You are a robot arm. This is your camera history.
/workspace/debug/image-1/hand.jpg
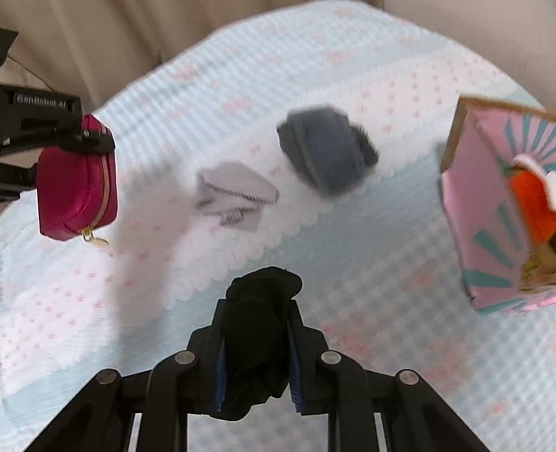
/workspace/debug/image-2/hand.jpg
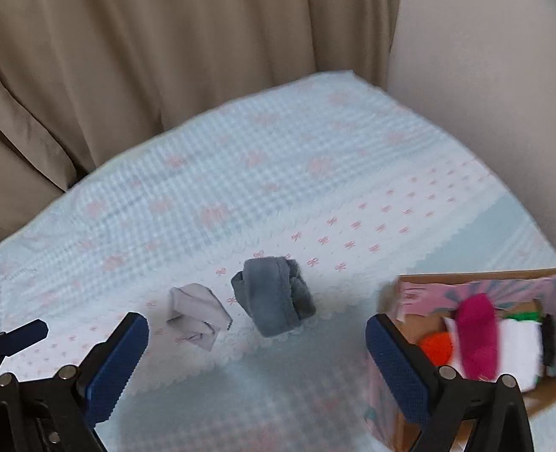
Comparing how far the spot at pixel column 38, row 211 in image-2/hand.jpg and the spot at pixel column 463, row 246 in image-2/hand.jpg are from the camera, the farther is the spot at pixel column 38, row 211 in image-2/hand.jpg.
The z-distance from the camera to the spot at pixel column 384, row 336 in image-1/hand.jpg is 18.0 cm.
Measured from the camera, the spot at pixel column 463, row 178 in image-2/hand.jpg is 39.9 cm away.
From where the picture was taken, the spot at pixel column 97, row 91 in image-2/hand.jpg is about 49.3 cm away.
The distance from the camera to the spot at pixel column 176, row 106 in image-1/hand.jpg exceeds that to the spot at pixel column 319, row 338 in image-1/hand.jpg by 27.9 cm.
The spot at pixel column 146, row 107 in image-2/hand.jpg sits 62.6 cm from the camera.
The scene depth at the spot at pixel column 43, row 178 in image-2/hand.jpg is 49.5 cm.
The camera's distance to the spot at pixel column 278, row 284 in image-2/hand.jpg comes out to 27.1 cm.
